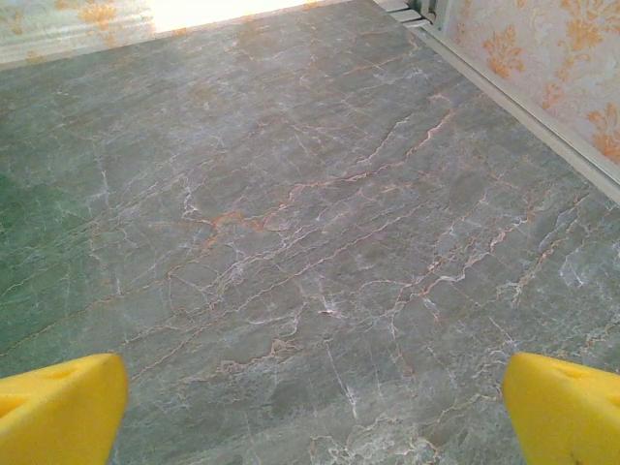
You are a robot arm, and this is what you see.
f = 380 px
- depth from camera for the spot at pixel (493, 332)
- 163 mm.
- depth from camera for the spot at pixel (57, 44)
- 362 mm.
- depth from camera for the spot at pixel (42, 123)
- 286 mm.
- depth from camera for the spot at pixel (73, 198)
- 231 mm.
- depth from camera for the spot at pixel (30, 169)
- 251 mm.
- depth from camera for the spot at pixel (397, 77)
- 298 mm.
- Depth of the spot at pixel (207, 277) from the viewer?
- 189 mm.
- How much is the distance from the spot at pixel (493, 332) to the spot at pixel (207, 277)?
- Just about 135 mm.
